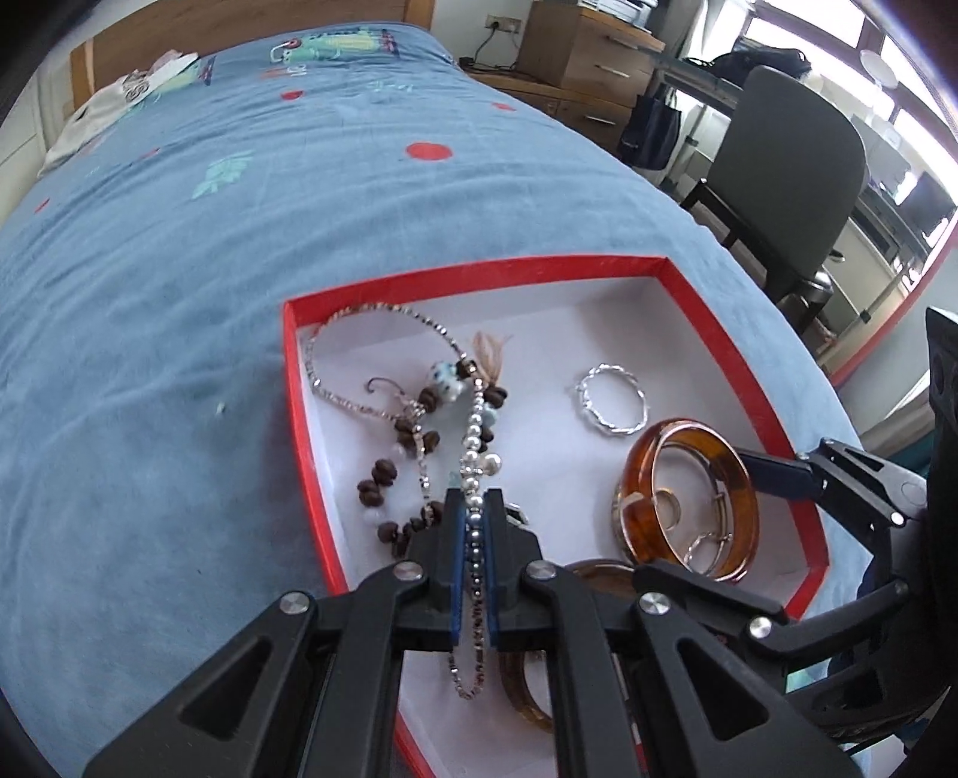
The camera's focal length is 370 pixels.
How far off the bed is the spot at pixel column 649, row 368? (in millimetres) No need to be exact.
The spot at pixel column 649, row 368 is 0 mm above the bed.
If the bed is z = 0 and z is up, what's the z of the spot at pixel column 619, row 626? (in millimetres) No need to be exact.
Measured up from the bed, the spot at pixel column 619, row 626 is at 57 mm.
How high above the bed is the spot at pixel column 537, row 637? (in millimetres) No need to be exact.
Measured up from the bed, the spot at pixel column 537, row 637 is at 50 mm.
